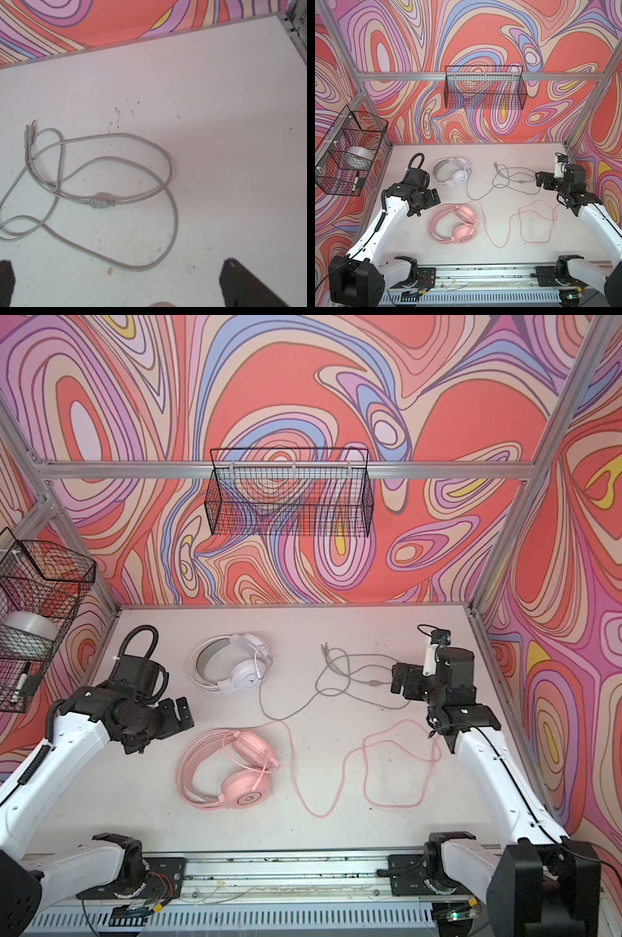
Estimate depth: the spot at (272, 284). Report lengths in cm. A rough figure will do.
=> 25 centimetres
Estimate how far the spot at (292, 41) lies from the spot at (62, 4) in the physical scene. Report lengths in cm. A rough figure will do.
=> 42 centimetres
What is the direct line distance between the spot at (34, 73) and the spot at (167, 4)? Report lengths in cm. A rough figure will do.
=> 30 centimetres
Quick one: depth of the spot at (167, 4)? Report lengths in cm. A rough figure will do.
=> 42 centimetres
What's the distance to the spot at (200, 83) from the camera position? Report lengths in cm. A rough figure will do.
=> 38 centimetres
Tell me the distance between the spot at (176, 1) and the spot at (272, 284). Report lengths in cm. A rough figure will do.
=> 44 centimetres
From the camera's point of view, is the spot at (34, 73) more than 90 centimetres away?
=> no
